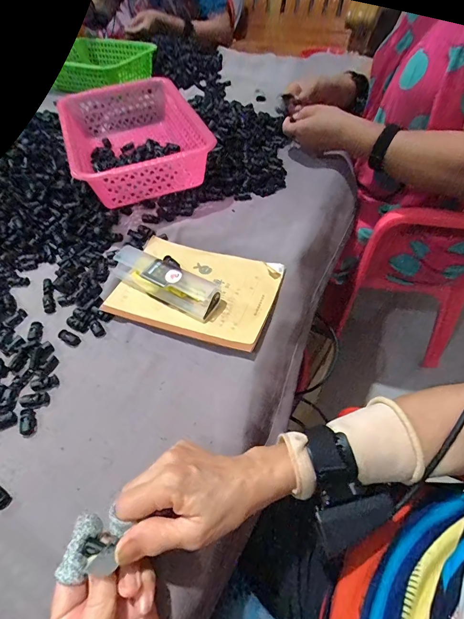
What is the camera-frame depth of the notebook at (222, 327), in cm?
45.5
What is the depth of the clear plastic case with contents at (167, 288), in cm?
44.4
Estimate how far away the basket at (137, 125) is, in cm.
59.3
